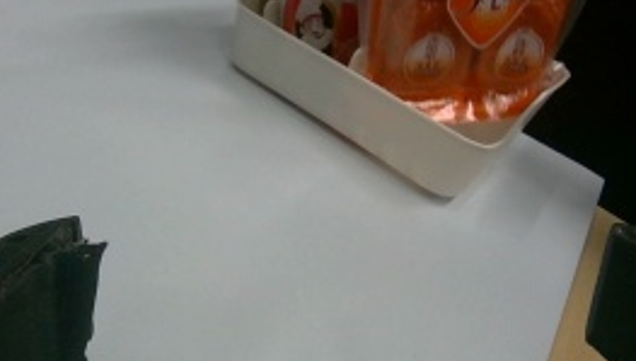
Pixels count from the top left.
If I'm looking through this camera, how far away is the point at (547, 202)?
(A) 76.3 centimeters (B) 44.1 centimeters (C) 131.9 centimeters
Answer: B
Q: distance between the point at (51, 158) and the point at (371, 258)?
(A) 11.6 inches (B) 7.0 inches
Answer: B
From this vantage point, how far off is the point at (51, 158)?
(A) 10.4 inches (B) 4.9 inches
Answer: A
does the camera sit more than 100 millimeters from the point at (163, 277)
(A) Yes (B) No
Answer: A
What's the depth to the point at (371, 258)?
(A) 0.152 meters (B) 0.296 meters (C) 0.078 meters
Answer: B
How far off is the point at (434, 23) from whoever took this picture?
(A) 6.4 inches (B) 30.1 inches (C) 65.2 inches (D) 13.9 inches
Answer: D
